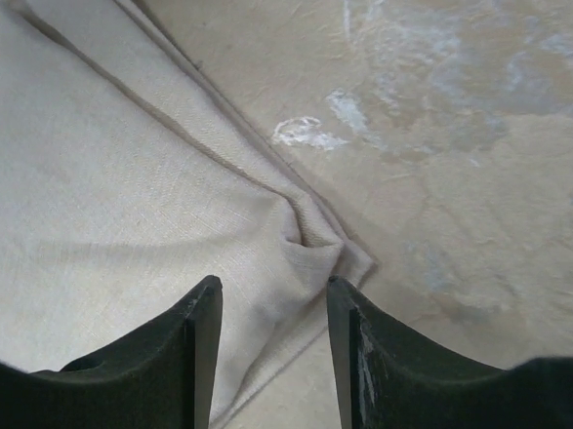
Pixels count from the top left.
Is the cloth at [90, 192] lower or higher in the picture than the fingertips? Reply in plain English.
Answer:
The cloth at [90, 192] is higher in the picture.
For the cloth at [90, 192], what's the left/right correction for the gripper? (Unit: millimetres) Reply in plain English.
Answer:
The lateral shift required before the jaws line up with the cloth at [90, 192] is 99 millimetres to the left.
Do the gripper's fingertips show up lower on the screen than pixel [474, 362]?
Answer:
No.
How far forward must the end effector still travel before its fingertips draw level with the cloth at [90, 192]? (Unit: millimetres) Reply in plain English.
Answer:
In the pointing direction, the distance still to close between the jaws and the cloth at [90, 192] is 80 millimetres.
